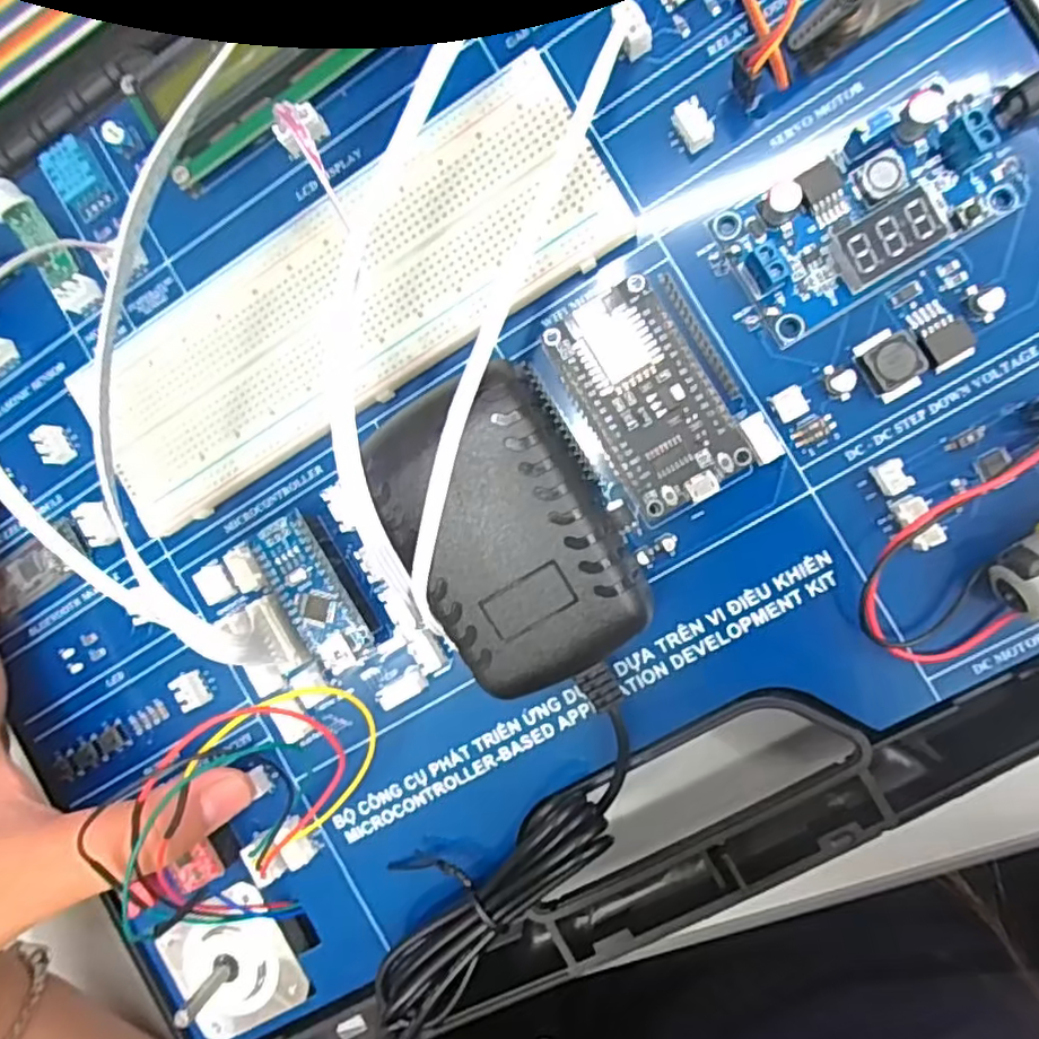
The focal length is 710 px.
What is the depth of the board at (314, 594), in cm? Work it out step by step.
Edges: (271, 524), (355, 666)
Physical span ≈ 4.8 cm
Span in pixels = √((355 - 271)² + (666 - 524)²) = 165 px
Distance from the camera = focal length · physical span / span in pixels = 710 · 4.8 / 165 = 20.7 cm
